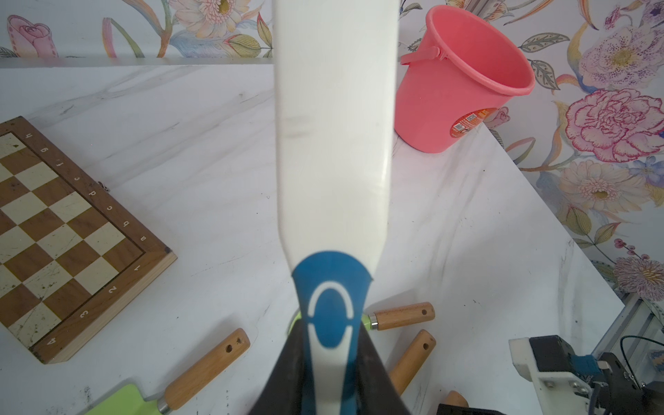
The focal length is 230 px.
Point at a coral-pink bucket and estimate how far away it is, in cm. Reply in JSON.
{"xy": [469, 70], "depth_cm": 33.1}
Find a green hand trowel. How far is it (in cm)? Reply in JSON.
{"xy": [176, 395], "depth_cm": 21.5}
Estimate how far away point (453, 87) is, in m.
0.363
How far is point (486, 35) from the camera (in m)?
0.443
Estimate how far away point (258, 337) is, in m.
0.272
